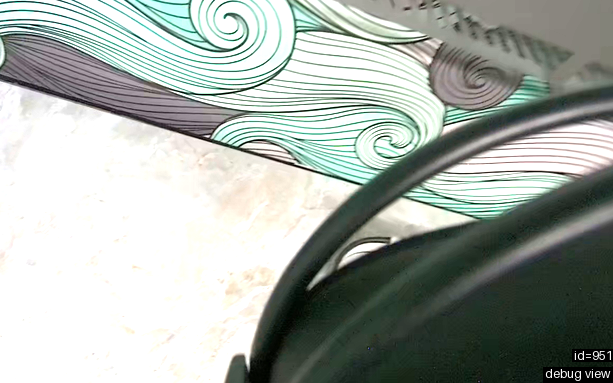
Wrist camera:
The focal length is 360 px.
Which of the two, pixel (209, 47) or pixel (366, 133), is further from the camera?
Pixel (366, 133)
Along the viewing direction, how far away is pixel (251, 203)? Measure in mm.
528 millimetres
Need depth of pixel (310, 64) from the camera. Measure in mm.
479 millimetres
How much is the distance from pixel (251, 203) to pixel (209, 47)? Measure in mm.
216 millimetres
